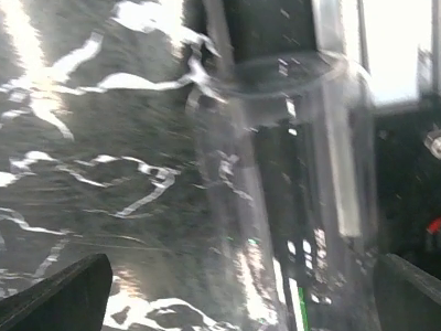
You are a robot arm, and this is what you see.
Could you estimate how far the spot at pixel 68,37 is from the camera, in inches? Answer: 8.1 in.
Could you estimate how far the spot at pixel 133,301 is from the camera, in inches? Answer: 10.5 in.
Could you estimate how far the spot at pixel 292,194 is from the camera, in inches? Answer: 9.0 in.
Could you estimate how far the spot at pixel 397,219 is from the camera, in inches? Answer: 8.8 in.
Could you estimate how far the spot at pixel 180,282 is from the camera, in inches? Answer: 10.2 in.
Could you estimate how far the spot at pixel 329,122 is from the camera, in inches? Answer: 8.2 in.
